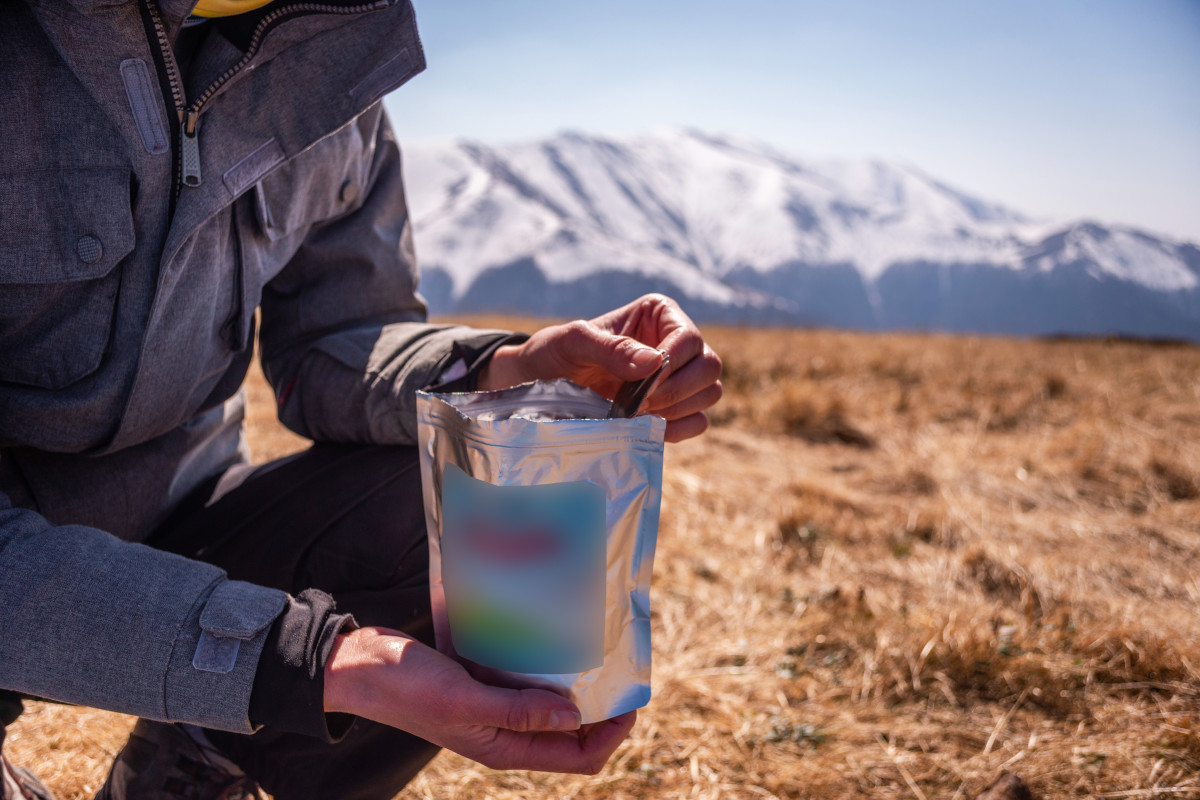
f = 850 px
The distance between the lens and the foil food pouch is 20.2 in.
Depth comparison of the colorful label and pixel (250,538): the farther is pixel (250,538).
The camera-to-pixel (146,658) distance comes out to 19.2 in.
